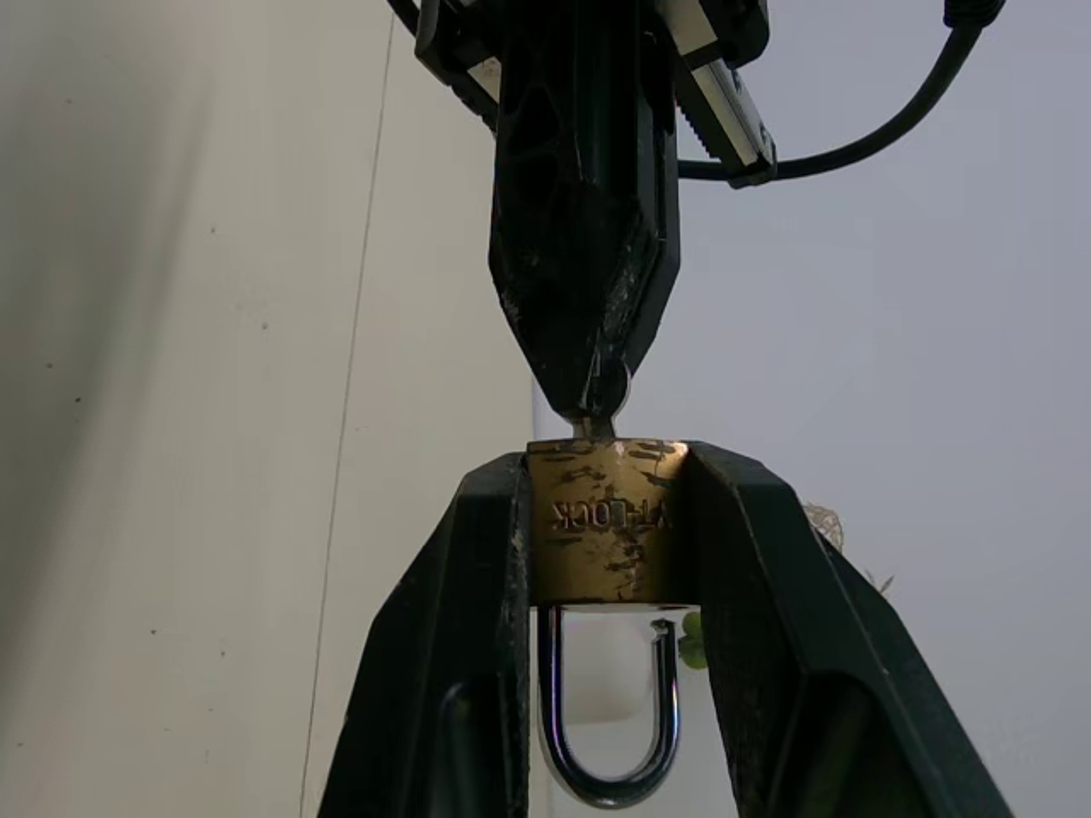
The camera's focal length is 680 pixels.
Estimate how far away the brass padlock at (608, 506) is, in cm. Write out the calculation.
Actual size ≈ 2.2 cm
Edge pixels: (608, 440), (608, 602)
Size in the image = 602 - 440 = 162 px
Depth = focal length × actual size / size in the image = 680 × 2.2 / 162 = 9.2 cm
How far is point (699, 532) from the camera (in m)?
0.092
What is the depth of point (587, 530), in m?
0.092
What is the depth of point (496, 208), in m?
0.108
